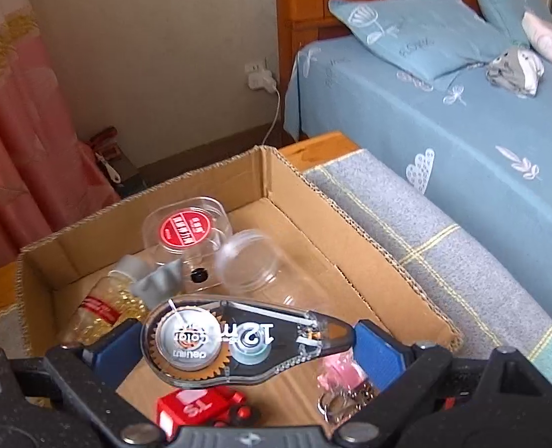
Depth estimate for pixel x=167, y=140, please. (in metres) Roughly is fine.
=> approx. 1.24 m
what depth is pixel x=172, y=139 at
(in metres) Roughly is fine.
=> approx. 1.24 m
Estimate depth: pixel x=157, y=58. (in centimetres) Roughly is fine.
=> approx. 103 cm
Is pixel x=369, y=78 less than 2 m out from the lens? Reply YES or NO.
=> YES
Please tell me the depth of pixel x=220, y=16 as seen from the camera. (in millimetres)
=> approx. 1051 mm
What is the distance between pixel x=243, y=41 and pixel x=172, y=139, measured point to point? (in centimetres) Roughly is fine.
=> approx. 42 cm
